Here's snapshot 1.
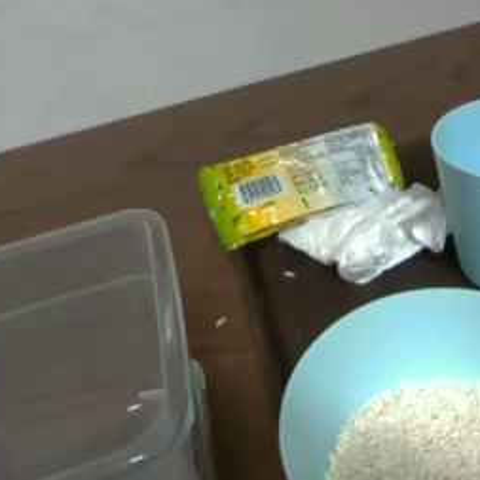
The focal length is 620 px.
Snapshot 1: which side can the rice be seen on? right
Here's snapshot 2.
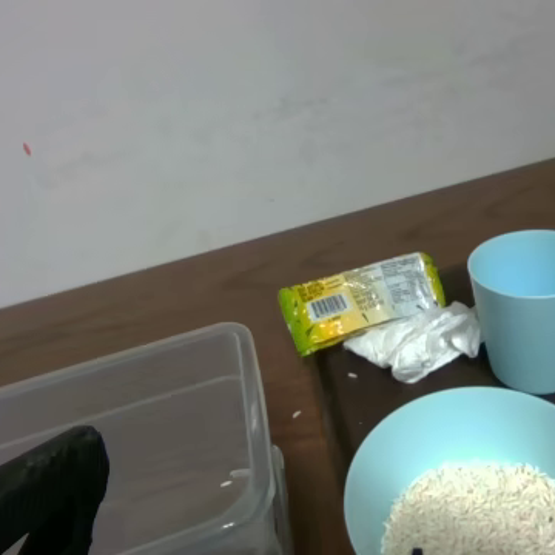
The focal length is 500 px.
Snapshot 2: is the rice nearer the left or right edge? right
